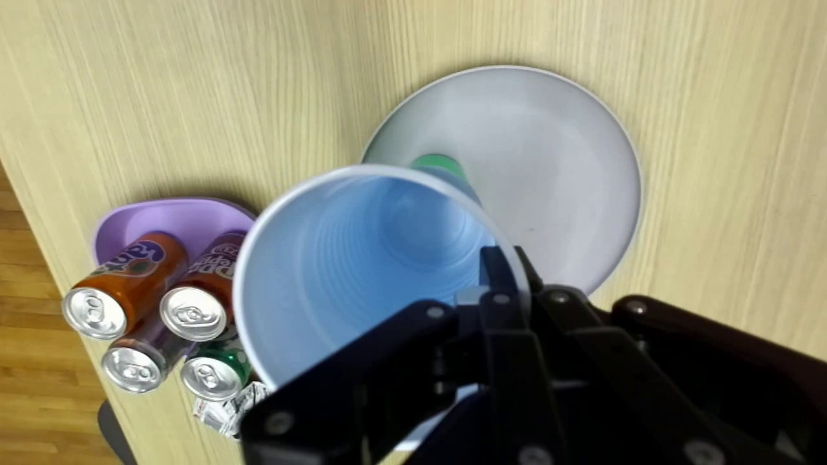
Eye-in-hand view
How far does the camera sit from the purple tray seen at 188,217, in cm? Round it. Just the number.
47

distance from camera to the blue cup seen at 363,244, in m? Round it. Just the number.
0.24

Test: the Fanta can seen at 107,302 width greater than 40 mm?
Yes.

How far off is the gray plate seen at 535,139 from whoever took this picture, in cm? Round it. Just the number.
42

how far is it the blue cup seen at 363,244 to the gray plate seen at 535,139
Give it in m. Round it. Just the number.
0.24

